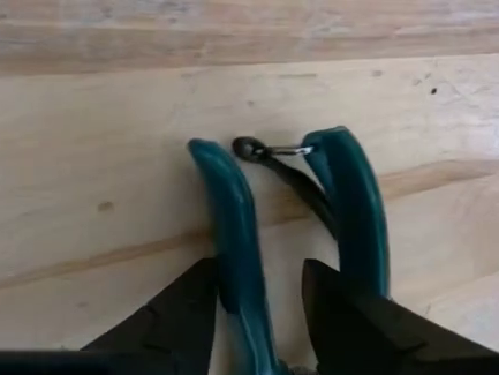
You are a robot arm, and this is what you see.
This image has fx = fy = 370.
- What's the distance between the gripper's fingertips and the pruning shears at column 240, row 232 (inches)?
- The fingertips are 1.1 in from the pruning shears at column 240, row 232.
